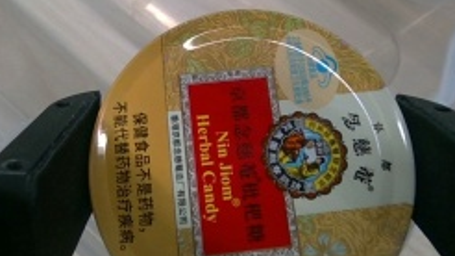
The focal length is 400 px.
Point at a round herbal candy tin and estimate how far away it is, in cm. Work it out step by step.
Location: (252, 173)
Edge pixels: (91, 158), (411, 158)
Span in the image = 411 - 91 = 320 px
True span ~ 6.4 cm
Distance = focal length * true span / span in the image = 400 * 6.4 / 320 = 8.0 cm
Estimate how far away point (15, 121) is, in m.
0.214
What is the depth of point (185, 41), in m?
0.084
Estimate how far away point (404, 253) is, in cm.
20.3
